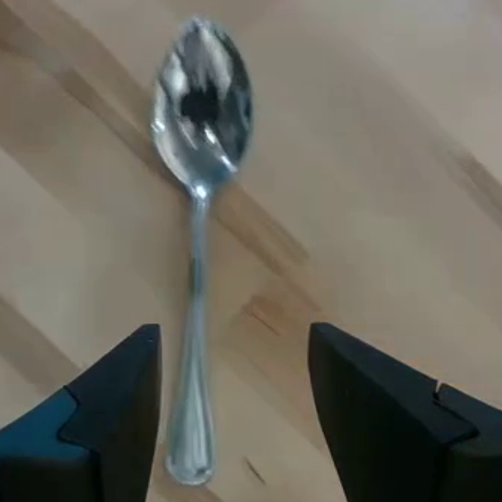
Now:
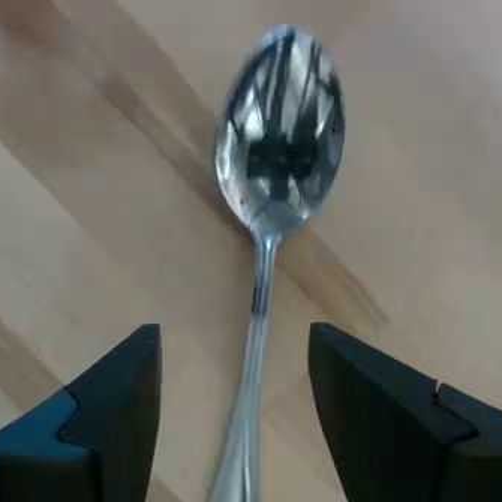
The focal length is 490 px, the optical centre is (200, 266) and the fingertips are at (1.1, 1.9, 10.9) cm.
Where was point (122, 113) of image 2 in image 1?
[77, 99]
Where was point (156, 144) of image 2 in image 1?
[105, 121]
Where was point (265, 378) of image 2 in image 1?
[209, 314]
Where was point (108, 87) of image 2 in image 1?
[64, 78]
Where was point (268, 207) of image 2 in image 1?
[194, 159]
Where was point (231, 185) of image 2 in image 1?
[166, 147]
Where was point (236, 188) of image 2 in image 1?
[169, 148]
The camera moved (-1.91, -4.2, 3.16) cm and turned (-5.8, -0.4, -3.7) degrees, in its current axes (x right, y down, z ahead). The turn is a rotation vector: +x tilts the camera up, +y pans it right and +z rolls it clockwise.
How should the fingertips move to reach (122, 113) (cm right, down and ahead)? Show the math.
Match in image 1: (77, 99)
Lens distortion: small
With the camera's turn undone = (77, 99) rotated by (5.8, 0.4, 3.7) degrees = (89, 34)
Disparity in y = 34 - 113 = -79 px
Pixels from centre = 34 - 266 = -232 px
Depth = (focal length × move down - pixels from centre × move ahead) / disparity = (490 × (-4.2) - (-232) × 3.16) / (-79) = (-2058 - (-733.12)) / (-79) = -1324.88 / (-79) = 16.8 cm
Right of the camera = (x - centre x) × depth / focal length = (122 - 200) × 16.8 / 490 = -2.7 cm
Down from the camera = (y - centre y) × depth / focal length = (113 - 266) × 16.8 / 490 = -5.2 cm
From the fingertips = (right, down, depth) - fingertips = (-2.7, -5.2, 16.8) - (1.1, 1.9, 10.9) = (-3.8, -7.1, 5.9) cm
Would the fingertips close on that exact spot? no
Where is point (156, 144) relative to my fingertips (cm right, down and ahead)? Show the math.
Match in image 1: (105, 121)
Lens distortion: small
With the camera's turn undone = (105, 121) rotated by (5.8, 0.4, 3.7) degrees = (117, 59)
Disparity in y = 59 - 144 = -85 px
Pixels from centre = 59 - 266 = -207 px
Depth = (focal length × move down - pixels from centre × move ahead) / disparity = (490 × (-4.2) - (-207) × 3.16) / (-85) = (-2058 - (-654.12)) / (-85) = -1403.88 / (-85) = 16.5 cm
Right of the camera = (x - centre x) × depth / focal length = (156 - 200) × 16.5 / 490 = -1.5 cm
Down from the camera = (y - centre y) × depth / focal length = (144 - 266) × 16.5 / 490 = -4.1 cm
From the fingertips = (right, down, depth) - fingertips = (-1.5, -4.1, 16.5) - (1.1, 1.9, 10.9) = (-2.6, -6.0, 5.6) cm
Would the fingertips close on that exact spot? no
